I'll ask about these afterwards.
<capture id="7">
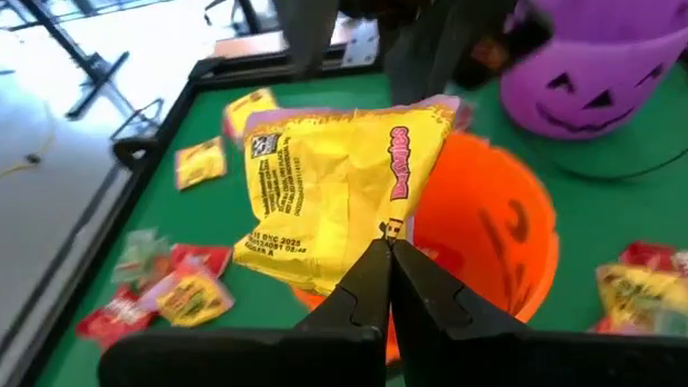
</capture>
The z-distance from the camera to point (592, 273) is 325mm.
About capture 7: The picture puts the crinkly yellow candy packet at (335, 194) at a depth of 127mm.
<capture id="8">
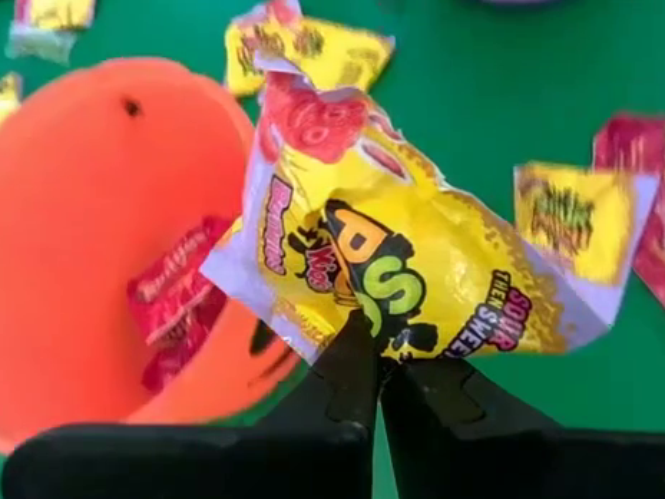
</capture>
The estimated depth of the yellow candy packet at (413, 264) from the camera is 87mm.
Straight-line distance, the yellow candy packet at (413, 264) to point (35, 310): 237mm.
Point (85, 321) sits 267mm from the camera.
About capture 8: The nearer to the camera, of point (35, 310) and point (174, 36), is point (35, 310).
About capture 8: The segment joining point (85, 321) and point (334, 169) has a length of 236mm.
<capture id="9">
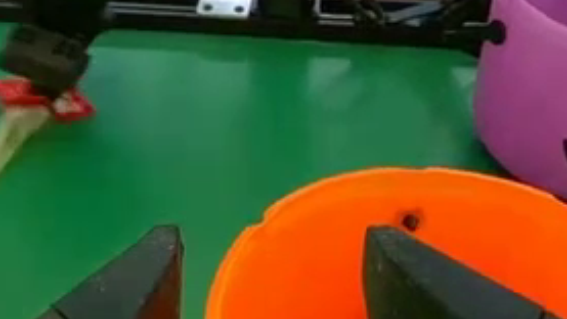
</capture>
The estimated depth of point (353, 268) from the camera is 304mm.
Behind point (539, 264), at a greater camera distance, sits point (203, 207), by 158mm.
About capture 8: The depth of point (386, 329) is 86mm.
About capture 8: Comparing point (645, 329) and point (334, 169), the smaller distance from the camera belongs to point (334, 169).
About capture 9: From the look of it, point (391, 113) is 547mm from the camera.
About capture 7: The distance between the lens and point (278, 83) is 615mm.
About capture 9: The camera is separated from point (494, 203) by 290mm.
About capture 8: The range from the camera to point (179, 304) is 272mm.
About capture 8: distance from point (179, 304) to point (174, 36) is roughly 271mm
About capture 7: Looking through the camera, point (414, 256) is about 92mm away.
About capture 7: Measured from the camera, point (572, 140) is 417mm away.
